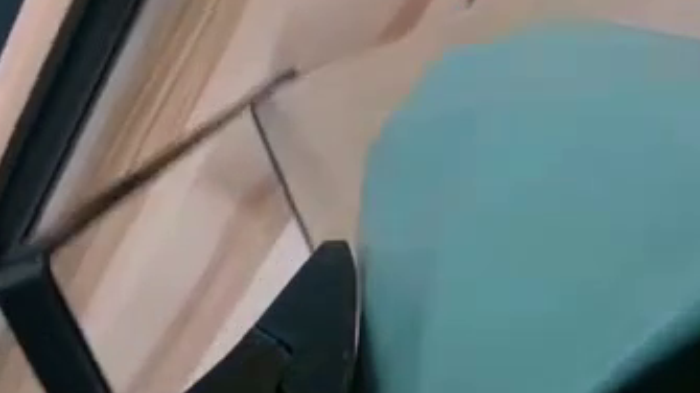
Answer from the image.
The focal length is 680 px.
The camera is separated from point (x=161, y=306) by 0.30 metres.
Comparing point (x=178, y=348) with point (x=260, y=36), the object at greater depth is point (x=178, y=348).
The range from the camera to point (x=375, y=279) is 0.09 metres.
